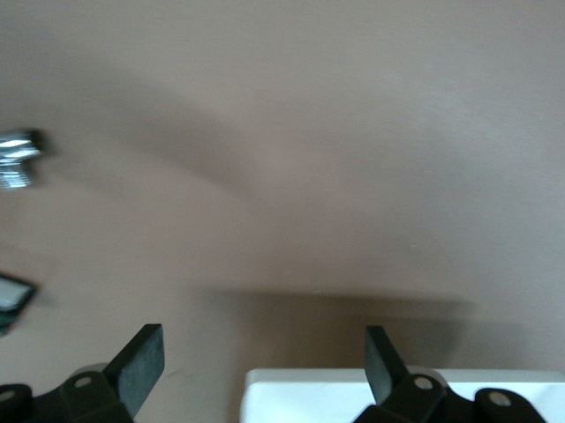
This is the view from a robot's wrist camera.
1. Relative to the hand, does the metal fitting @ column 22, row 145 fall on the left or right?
Left.
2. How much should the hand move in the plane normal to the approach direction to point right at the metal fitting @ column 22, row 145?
Left: 6.4 in, up: 4.0 in.
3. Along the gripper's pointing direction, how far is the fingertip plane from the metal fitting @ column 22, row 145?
2.7 in.
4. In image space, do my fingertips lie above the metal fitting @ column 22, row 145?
No.
